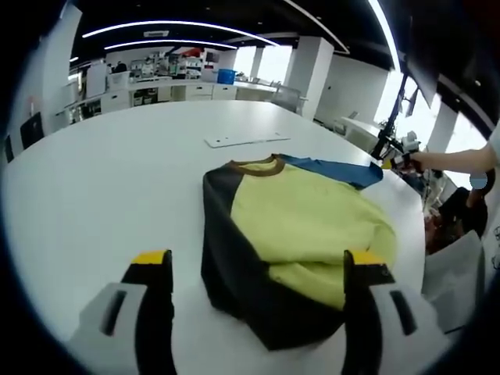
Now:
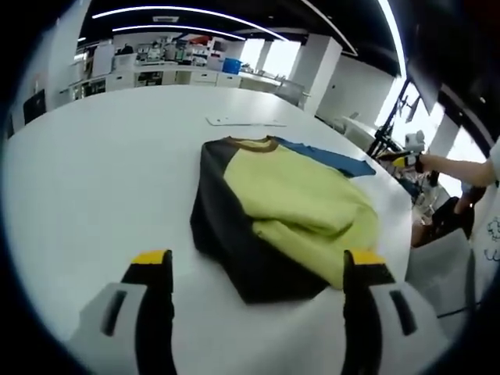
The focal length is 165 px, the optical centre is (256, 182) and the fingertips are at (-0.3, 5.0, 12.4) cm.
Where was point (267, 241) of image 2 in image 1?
[286, 285]
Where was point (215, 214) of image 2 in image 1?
[226, 262]
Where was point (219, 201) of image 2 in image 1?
[229, 247]
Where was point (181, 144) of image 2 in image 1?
[182, 171]
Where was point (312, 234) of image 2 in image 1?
[330, 268]
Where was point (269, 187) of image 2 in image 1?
[281, 219]
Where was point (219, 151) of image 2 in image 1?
[223, 181]
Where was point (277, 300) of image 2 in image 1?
[299, 344]
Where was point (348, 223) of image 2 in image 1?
[366, 248]
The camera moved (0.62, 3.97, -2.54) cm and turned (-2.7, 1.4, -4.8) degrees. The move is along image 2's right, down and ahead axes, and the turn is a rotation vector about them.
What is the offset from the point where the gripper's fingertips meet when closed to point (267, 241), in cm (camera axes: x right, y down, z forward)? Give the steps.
In image 1: (286, 285)
Lens distortion: too large to triangulate
Estimated depth ≈ 18.7 cm
Right of the camera ≈ 1.3 cm
Down from the camera ≈ 6.9 cm
Offset = (right, down, depth) - fingertips = (1.3, 6.9, 18.7) - (-0.3, 5.0, 12.4) = (1.6, 1.9, 6.3) cm
Between the fingers? no
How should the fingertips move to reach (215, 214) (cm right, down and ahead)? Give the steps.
In image 1: (226, 262)
Lens distortion: too large to triangulate
Estimated depth ≈ 18.7 cm
Right of the camera ≈ -4.8 cm
Down from the camera ≈ 3.7 cm
Offset = (right, down, depth) - fingertips = (-4.8, 3.7, 18.7) - (-0.3, 5.0, 12.4) = (-4.5, -1.3, 6.3) cm
Between the fingers? no
